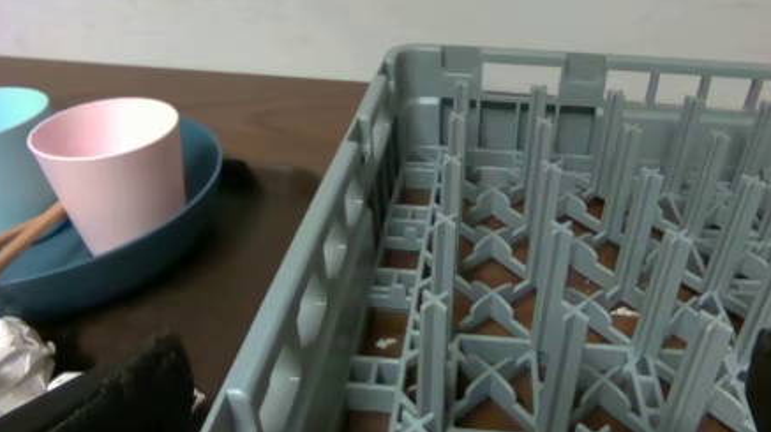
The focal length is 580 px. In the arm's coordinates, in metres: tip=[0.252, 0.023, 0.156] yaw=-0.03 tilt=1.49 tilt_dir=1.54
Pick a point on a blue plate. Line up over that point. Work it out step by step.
Blue plate: at (60, 279)
Where the gripper would land: below the image
Offset right in the image ≈ -0.197 m
Offset up in the image ≈ 0.152 m
Image right, in the arm's axes = (cos(yaw), sin(yaw)) = (cos(-0.03), sin(-0.03)) = (1.000, -0.030)
Image up, in the arm's axes = (-sin(yaw), cos(yaw)) = (0.030, 1.000)
Move = offset right × image right + offset up × image up = -0.197 × (1.000, -0.030) + 0.152 × (0.030, 1.000) = (-0.192, 0.158) m
New position = tip + move = (0.252, 0.023) + (-0.192, 0.158) = (0.060, 0.181) m
Distance to move = √((-0.192)² + 0.158²) = 0.249 m
Lined up before moving (within 0.02 m)? 0.249 ≥ 0.02, so no
